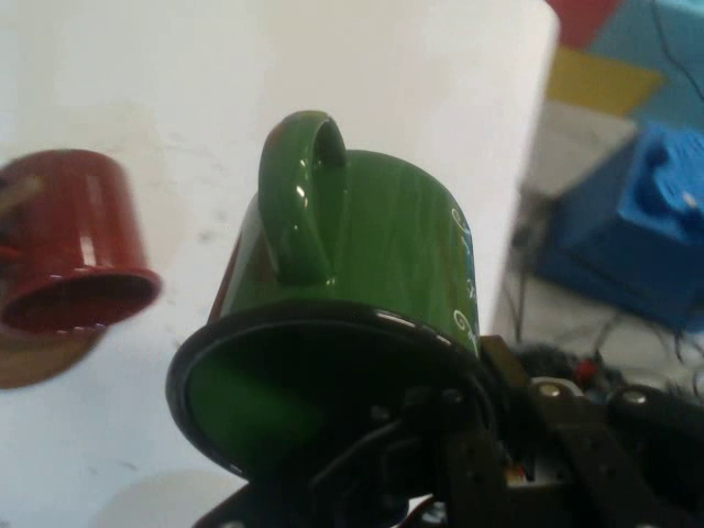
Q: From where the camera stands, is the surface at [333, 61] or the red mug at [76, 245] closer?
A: the red mug at [76, 245]
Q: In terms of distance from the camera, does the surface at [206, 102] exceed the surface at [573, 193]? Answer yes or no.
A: no
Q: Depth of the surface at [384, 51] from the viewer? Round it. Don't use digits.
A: fifty-nine centimetres
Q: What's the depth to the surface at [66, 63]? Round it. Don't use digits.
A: fifty-five centimetres
